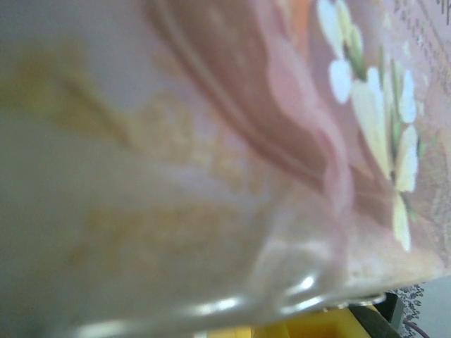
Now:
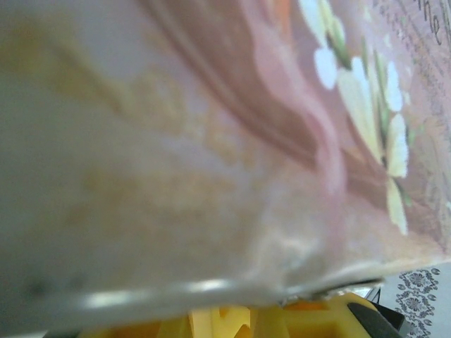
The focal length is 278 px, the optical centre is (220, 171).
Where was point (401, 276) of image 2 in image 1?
hidden
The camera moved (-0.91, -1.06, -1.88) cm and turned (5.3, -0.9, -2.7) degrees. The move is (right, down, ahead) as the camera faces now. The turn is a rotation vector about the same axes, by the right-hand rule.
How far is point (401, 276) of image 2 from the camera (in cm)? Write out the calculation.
Same point in image 1: hidden, so can't triangulate
Depth by eye: about 62.4 cm
